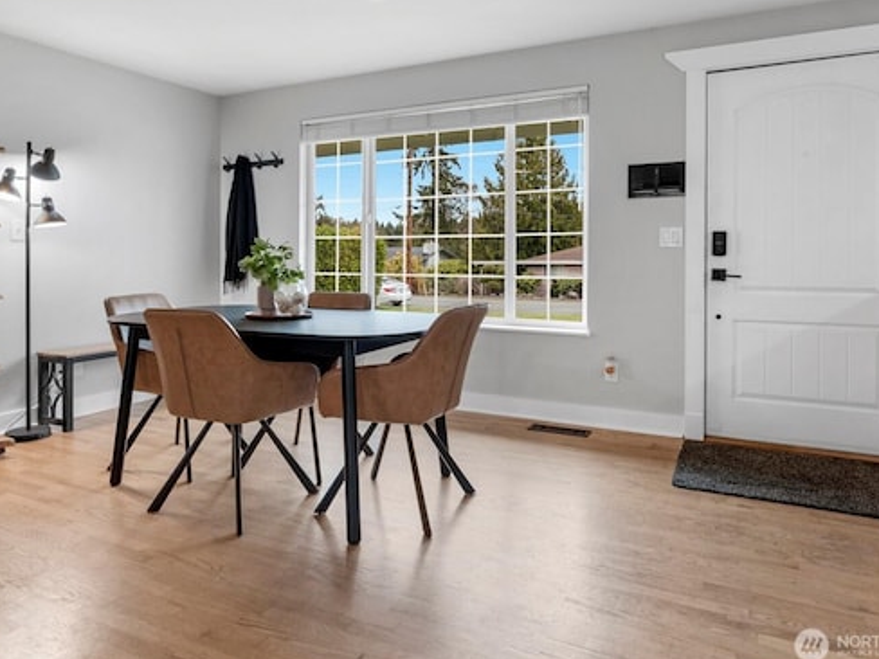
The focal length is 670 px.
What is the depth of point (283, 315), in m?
3.043
